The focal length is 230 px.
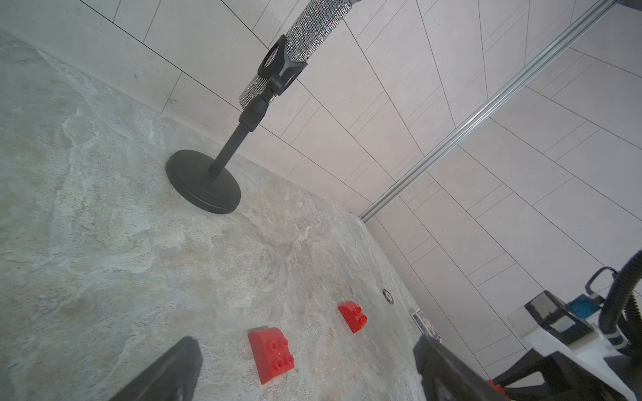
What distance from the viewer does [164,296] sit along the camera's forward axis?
0.194 metres

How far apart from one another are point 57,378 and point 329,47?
0.523m

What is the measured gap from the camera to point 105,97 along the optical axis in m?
0.301

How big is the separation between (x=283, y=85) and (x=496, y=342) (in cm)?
79.4

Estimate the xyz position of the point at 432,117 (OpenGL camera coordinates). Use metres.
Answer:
(0.332, 0.231, -0.723)

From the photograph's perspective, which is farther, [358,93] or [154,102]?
[358,93]

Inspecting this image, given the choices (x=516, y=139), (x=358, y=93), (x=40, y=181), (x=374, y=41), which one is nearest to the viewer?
(x=40, y=181)

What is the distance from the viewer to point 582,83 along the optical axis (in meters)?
0.690

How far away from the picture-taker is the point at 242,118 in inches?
11.43

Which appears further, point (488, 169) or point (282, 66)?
point (488, 169)

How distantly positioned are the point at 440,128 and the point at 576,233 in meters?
0.426

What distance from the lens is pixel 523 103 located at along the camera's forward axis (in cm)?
75.8

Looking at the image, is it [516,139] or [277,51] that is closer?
[277,51]

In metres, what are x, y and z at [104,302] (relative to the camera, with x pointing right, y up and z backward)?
(-0.159, -0.070, -0.160)

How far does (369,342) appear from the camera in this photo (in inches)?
14.89

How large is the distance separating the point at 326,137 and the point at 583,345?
1.703 ft

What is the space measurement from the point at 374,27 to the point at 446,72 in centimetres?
26.9

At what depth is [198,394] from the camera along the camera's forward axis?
0.542 feet

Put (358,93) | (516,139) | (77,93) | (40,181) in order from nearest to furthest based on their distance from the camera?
(40,181) < (77,93) < (358,93) < (516,139)

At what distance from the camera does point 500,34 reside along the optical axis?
0.612 meters

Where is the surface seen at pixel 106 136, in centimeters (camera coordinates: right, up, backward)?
(-24.8, 6.9, -26.0)

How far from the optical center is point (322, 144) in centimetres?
60.2

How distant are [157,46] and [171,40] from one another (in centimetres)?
2.0
